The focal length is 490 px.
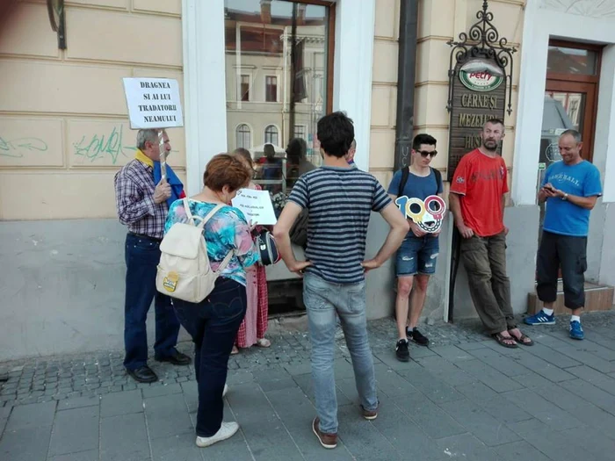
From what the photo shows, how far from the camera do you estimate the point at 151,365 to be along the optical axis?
4031mm

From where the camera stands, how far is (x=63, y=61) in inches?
155

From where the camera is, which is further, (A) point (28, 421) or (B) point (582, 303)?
(B) point (582, 303)

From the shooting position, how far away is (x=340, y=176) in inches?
112

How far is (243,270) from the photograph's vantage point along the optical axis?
2904mm

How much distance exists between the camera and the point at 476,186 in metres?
4.67

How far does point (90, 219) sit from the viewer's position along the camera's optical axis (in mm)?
4125

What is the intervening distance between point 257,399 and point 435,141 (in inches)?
102

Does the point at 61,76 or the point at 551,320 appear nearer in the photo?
the point at 61,76

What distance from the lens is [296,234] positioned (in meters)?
4.70

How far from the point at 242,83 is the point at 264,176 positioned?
0.95 meters

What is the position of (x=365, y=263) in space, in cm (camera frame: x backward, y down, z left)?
(-302, 20, -36)

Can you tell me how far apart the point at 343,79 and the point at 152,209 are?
2.39 m

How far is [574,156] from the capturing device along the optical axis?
16.0ft

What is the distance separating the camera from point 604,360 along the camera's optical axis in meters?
4.41

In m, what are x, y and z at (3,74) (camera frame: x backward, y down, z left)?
(-3.80, -1.20, 2.34)

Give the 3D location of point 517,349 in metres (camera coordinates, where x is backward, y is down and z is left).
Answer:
(-4.60, 1.11, -1.96)

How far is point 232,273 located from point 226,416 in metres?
1.12

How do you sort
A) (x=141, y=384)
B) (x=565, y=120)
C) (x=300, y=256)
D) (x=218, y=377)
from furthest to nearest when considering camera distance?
1. (x=565, y=120)
2. (x=300, y=256)
3. (x=141, y=384)
4. (x=218, y=377)

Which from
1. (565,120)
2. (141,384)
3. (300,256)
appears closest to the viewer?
(141,384)

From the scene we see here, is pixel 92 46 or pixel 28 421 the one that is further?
pixel 92 46

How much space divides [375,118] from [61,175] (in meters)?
2.97

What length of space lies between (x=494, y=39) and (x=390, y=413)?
3.91 m
